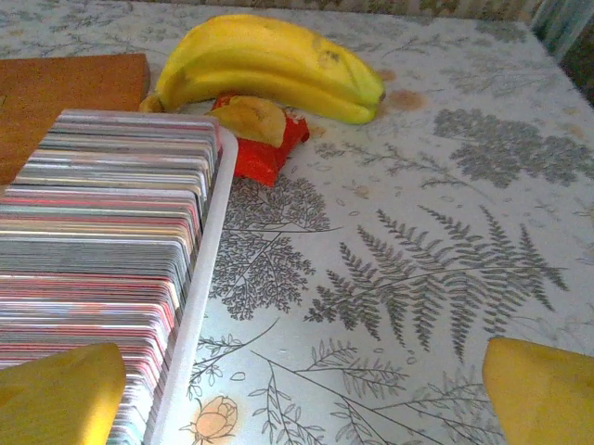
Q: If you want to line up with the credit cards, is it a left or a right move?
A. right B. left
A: B. left
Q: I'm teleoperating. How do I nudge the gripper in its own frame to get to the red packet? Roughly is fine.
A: left by 2 cm / up by 2 cm / forward by 16 cm
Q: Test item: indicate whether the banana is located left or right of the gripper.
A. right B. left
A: B. left
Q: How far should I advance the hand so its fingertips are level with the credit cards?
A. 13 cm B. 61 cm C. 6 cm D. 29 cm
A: C. 6 cm
